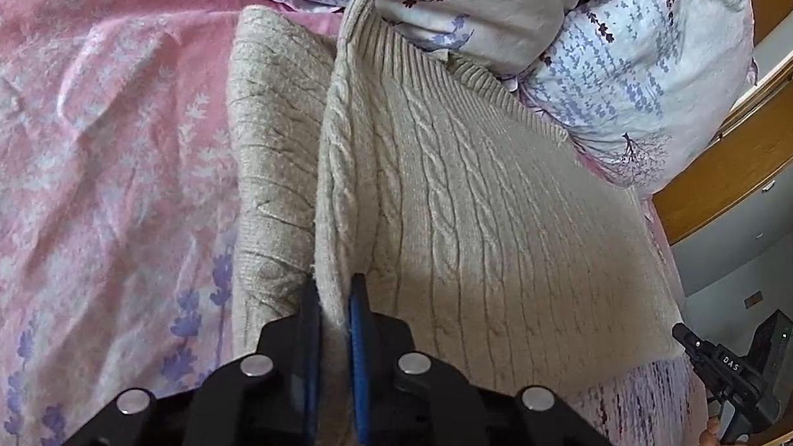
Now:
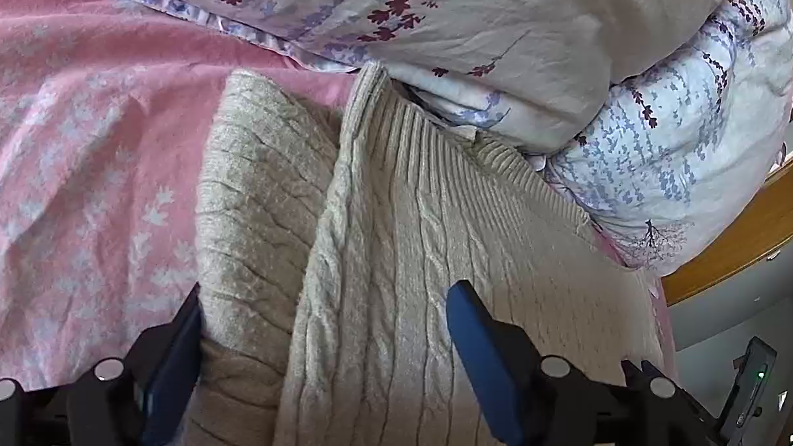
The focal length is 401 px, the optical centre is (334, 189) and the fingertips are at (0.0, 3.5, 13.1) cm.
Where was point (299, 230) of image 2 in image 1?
[310, 112]
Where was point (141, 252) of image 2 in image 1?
[187, 137]
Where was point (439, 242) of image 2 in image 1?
[432, 142]
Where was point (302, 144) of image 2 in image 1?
[304, 52]
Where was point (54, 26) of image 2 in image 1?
out of view
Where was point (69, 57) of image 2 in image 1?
[109, 9]
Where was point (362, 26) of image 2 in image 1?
out of view
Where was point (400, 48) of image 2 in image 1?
out of view
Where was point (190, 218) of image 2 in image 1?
[223, 112]
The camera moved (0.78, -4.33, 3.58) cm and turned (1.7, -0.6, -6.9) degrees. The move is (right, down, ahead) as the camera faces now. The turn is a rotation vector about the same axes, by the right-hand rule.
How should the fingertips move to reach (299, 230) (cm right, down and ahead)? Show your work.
Match in image 1: (310, 112)
Lens distortion: small
With the camera's turn undone = (310, 112) rotated by (-1.7, 0.6, 6.9) degrees = (323, 122)
Disparity in y = 122 - 230 = -108 px
Pixels from centre = 122 - 189 = -67 px
Depth = (focal length × move down - pixels from centre × move ahead) / disparity = (401 × (-4.33) - (-67) × 3.58) / (-108) = (-1736.33 - (-239.86)) / (-108) = -1496.47 / (-108) = 13.9 cm
Right of the camera = (x - centre x) × depth / focal length = (299 - 334) × 13.9 / 401 = -1.2 cm
Down from the camera = (y - centre y) × depth / focal length = (230 - 189) × 13.9 / 401 = 1.4 cm
Offset = (right, down, depth) - fingertips = (-1.2, 1.4, 13.9) - (0.0, 3.5, 13.1) = (-1.2, -2.1, 0.8) cm
Between the fingers? maybe
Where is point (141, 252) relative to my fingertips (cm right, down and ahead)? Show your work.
Match in image 1: (187, 137)
Lens distortion: too large to triangulate
Depth by eye ≈ 11.6 cm
Right of the camera ≈ -6.2 cm
Down from the camera ≈ 2.0 cm
Offset = (right, down, depth) - fingertips = (-6.2, 2.0, 11.6) - (0.0, 3.5, 13.1) = (-6.2, -1.5, -1.5) cm
Between the fingers? no
